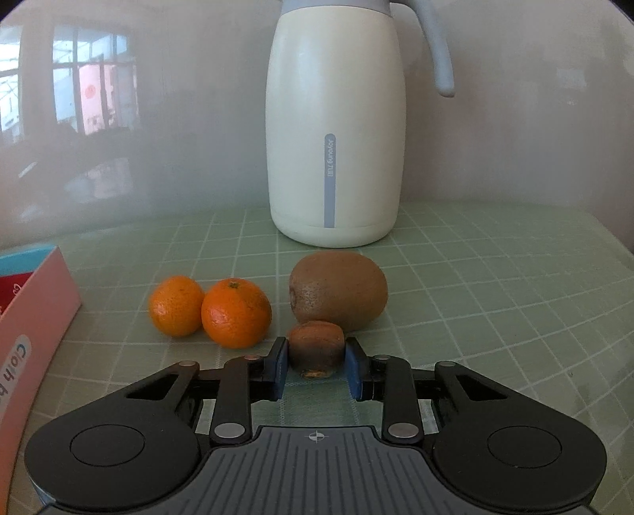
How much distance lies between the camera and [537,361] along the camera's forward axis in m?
0.152

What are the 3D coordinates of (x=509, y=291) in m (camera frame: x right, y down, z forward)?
(0.163, 0.015, 0.212)

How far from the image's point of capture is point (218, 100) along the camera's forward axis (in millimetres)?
291

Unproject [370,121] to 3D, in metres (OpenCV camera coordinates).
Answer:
(0.042, -0.119, 0.206)

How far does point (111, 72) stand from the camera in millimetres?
241

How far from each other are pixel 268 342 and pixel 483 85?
1.335 feet

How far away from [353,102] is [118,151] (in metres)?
0.310

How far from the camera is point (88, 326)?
0.594 ft

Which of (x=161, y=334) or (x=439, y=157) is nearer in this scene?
(x=161, y=334)

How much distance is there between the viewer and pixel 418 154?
1.137 ft

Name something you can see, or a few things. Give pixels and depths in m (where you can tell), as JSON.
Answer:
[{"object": "pink box", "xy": [35, 313]}, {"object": "green checked tablecloth", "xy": [495, 317], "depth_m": 0.190}, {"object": "large kiwi", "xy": [337, 291], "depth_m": 0.162}, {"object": "small kiwi", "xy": [316, 348], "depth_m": 0.126}, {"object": "cream-coloured jug", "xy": [337, 131], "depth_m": 0.205}]

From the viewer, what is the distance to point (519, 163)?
35.6 cm

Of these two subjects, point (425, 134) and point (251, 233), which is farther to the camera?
point (425, 134)

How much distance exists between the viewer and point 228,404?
7.1cm

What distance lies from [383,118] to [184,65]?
0.246m

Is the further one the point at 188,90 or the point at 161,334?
the point at 188,90

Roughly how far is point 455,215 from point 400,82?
183 mm

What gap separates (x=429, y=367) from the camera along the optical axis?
0.159 metres
